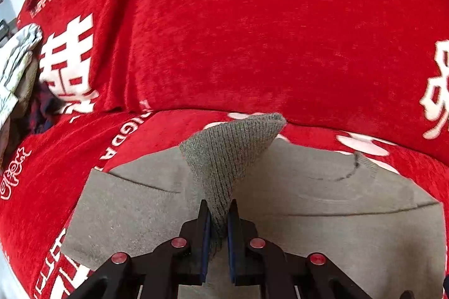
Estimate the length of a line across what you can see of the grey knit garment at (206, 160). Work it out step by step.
True span ~ 4.4 cm
Edges: (179, 146), (240, 178)
Span in the image = sqrt((240 - 179)**2 + (178 - 146)**2) = 69 px
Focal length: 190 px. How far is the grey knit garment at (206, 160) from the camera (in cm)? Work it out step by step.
Distance = focal length * true span / span in the image = 190 * 4.4 / 69 = 12.1 cm
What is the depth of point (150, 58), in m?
0.28
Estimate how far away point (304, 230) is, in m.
0.18
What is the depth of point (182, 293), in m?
0.15
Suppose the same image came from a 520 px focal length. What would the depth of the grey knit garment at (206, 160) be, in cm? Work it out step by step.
Distance = focal length * true span / span in the image = 520 * 4.4 / 69 = 33.2 cm
